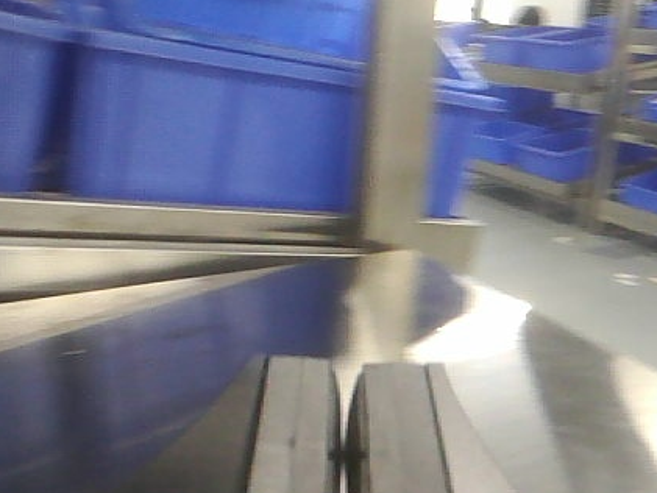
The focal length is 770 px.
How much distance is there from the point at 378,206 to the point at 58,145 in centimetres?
30.3

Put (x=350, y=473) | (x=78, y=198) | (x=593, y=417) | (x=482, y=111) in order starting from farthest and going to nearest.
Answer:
1. (x=482, y=111)
2. (x=78, y=198)
3. (x=593, y=417)
4. (x=350, y=473)

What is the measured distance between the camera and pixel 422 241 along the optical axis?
83.6 centimetres

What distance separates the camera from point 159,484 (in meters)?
0.08

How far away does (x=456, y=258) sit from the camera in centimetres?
89.1

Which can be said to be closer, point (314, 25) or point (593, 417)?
point (593, 417)

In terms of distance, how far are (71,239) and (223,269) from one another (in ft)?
0.45

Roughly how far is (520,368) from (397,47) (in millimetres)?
344

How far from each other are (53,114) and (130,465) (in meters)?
0.39

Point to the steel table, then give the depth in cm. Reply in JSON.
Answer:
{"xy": [595, 482], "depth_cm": 39.6}

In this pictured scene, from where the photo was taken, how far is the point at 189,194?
0.76 m

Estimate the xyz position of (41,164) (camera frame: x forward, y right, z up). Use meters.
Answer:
(0.680, -0.253, 0.073)

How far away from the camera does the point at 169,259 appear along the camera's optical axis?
69.5cm

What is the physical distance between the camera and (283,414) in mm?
97

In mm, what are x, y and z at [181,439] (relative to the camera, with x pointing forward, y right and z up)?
(95, -18, -24)

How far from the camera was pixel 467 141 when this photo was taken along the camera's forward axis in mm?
877

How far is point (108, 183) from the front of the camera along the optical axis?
0.70 metres
